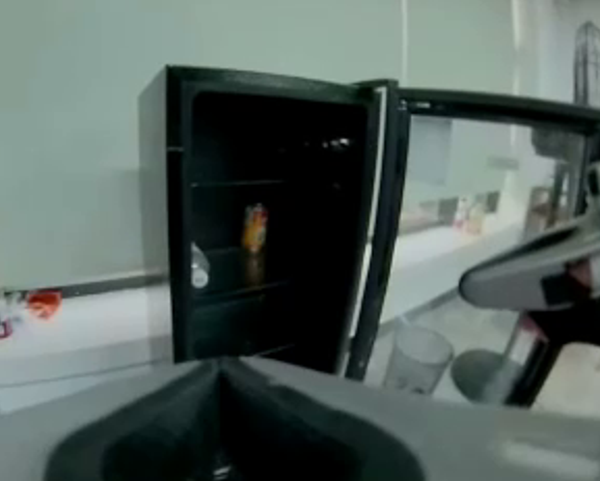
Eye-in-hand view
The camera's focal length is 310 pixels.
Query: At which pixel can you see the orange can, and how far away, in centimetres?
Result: (254, 229), 75.5 cm
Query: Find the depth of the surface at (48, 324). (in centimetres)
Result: 72.2 cm
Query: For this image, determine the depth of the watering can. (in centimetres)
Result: This photo doesn't show any watering can.
